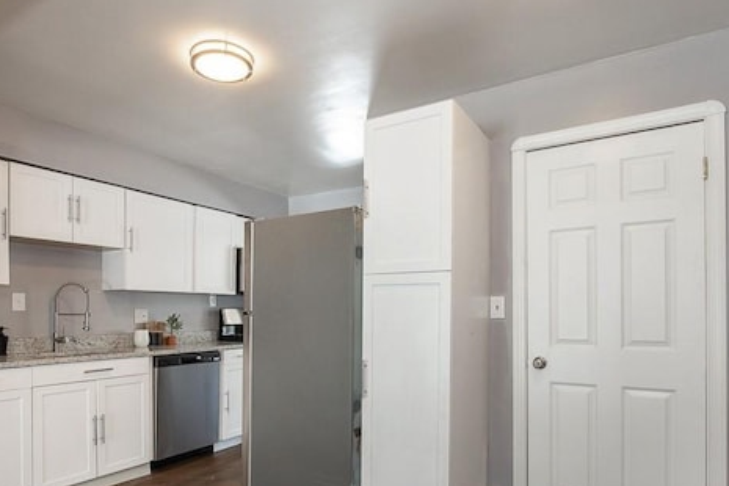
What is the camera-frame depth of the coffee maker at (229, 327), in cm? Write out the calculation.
Opposite edges: (231, 307), (231, 342)
Physical size parallel to the image plane ≈ 34.1 cm
Apparent size = 342 - 307 = 35 px
Focal length ≈ 480 px
Depth = focal length * physical size / apparent size = 480 * 34.1 / 35 = 467.7 cm
